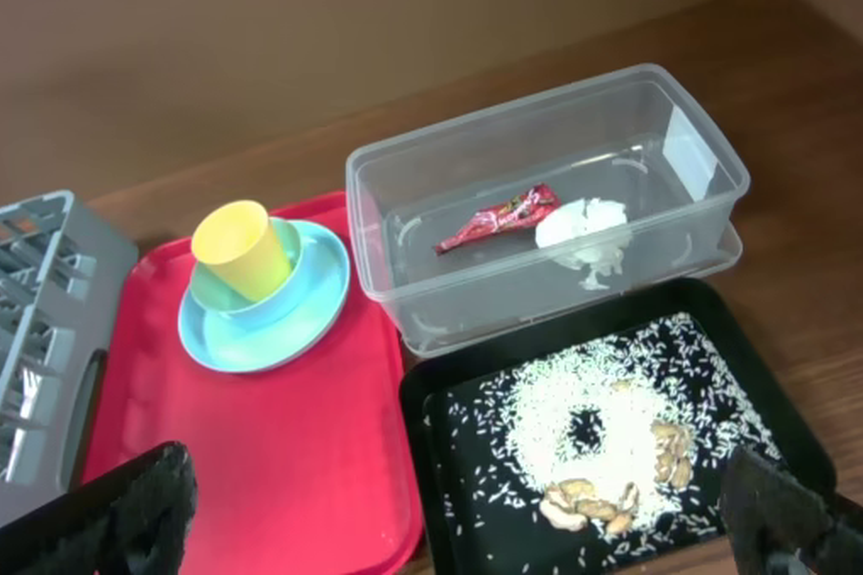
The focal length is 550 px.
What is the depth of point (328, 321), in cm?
51.6
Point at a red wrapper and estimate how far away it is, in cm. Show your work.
Pixel: (521, 212)
Edge pixels: (437, 249), (554, 197)
Apparent span = sqrt((554 - 437)^2 + (249 - 197)^2) = 128 px
True span ≈ 12.9 cm
Depth = focal length * true span / apparent span = 550 * 12.9 / 128 = 55.4 cm
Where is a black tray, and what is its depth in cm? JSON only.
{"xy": [687, 295], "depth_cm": 46.3}
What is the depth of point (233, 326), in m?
0.549
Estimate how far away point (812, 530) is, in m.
0.071
